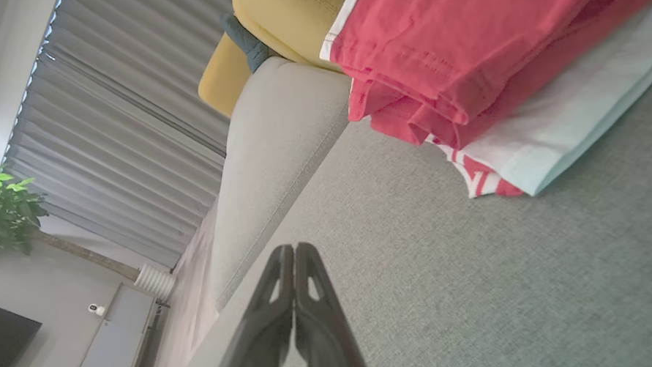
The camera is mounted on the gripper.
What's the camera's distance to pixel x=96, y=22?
Approximately 325.9 centimeters.

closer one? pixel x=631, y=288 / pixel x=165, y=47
Pixel x=631, y=288.

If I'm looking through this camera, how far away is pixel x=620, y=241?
Approximately 13.9 centimeters.

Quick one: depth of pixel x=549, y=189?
Approximately 17.0 centimeters.

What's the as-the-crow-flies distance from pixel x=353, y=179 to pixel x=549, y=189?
Approximately 17.8 centimeters.

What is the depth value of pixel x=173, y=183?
Approximately 382.7 centimeters.

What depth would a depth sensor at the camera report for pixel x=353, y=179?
Approximately 33.1 centimeters.

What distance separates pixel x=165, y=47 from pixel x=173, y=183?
Approximately 134.6 centimeters.

